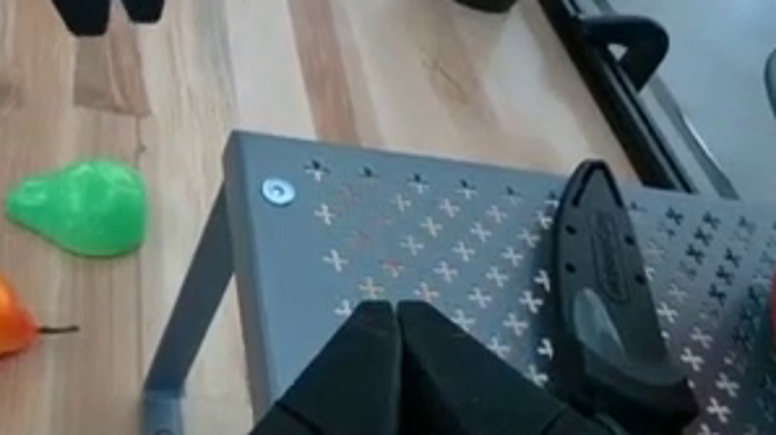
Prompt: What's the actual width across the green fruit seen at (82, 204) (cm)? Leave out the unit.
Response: 3.9

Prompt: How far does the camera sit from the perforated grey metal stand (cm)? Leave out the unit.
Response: 22.8

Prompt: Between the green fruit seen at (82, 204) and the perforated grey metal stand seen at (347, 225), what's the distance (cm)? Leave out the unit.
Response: 17.1

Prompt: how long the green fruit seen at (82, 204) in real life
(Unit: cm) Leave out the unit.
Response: 5.8

